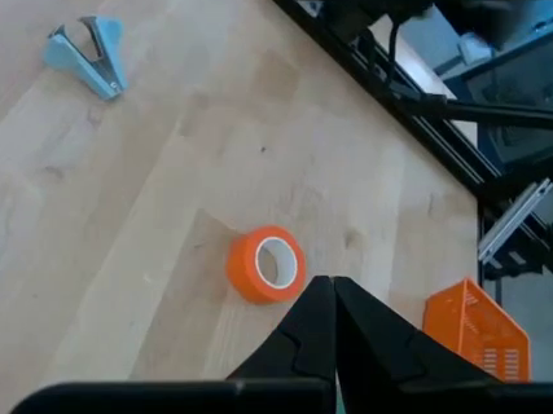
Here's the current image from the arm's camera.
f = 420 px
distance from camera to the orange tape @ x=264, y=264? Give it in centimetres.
34.6

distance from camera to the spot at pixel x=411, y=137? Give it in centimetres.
59.2

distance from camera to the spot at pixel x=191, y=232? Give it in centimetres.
32.6

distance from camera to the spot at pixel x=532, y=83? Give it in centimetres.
196.9

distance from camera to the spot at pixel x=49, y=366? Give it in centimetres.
24.2

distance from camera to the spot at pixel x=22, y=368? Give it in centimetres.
23.4

